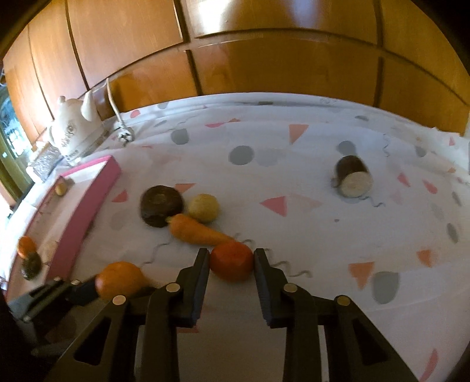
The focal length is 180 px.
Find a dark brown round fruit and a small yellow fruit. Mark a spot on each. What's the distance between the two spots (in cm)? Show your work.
Dark brown round fruit: at (160, 202), depth ≈ 15.2 cm
Small yellow fruit: at (203, 208), depth ≈ 14.6 cm
Difference in the image plane ≈ 4.0 cm
Depth difference = 15.2 − 14.6 = 0.6 cm
Straight-line distance = √(difference in the image plane² + depth difference²) = √(4.0² + 0.6²) = 4.0 cm
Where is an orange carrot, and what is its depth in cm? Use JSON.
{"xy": [185, 228], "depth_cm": 13.6}
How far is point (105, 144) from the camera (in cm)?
34.6
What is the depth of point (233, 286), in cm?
11.7
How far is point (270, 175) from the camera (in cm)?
18.3
